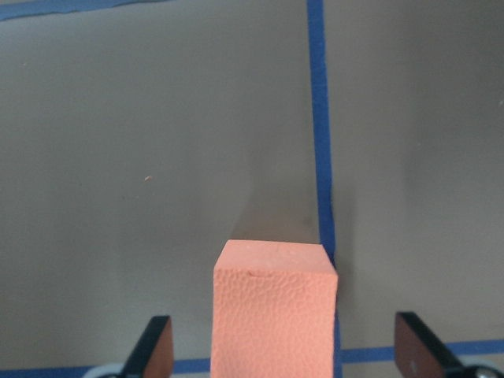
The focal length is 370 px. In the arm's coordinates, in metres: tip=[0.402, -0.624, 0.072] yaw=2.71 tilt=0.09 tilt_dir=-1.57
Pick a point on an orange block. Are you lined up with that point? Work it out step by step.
Orange block: pixel (276, 287)
Spot straight below the gripper: (280, 314)
Gap right in the image ~ -0.002 m
Gap up in the image ~ 0.012 m
Image right, in the arm's axes = (cos(yaw), sin(yaw)) = (cos(2.71), sin(2.71)) = (-0.908, 0.418)
Image up, in the arm's axes = (-sin(yaw), cos(yaw)) = (-0.418, -0.908)
Move = gap right * image right + gap up * image up = -0.002 * (-0.908, 0.418) + 0.012 * (-0.418, -0.908) = (-0.003, -0.012) m
Goal = tip + move = (0.402, -0.624) + (-0.003, -0.012) = (0.399, -0.636) m
Distance to move = sqrt((-0.003)**2 + (-0.012)**2) = 0.012 m
Lined up (within 0.02 m)? 0.012 < 0.02, so yes
